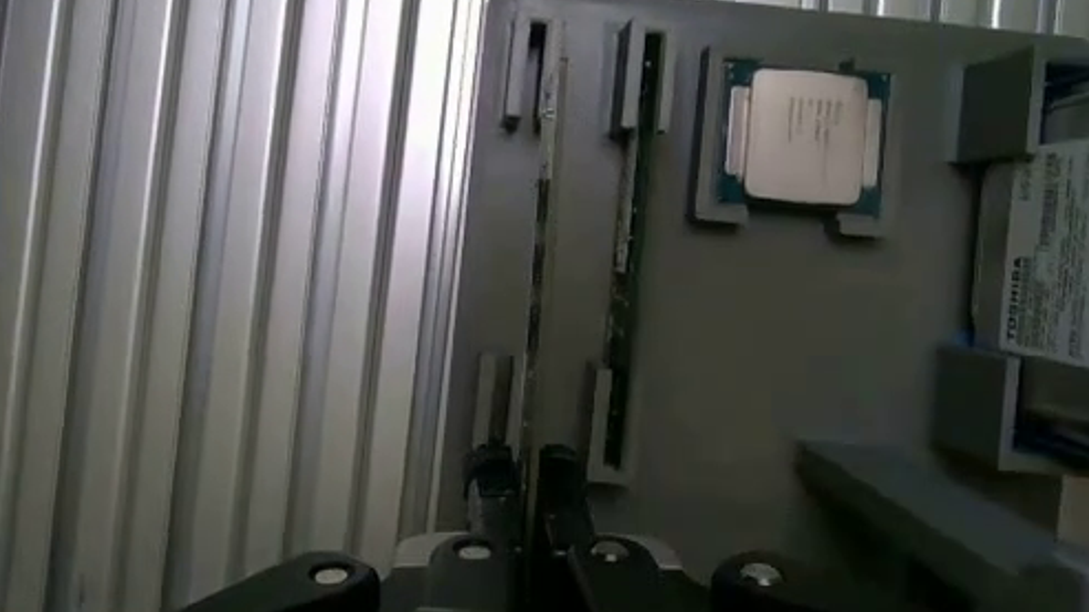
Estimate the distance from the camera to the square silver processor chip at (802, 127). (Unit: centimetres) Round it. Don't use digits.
Twenty-seven centimetres
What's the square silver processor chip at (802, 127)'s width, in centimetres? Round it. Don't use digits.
Five centimetres
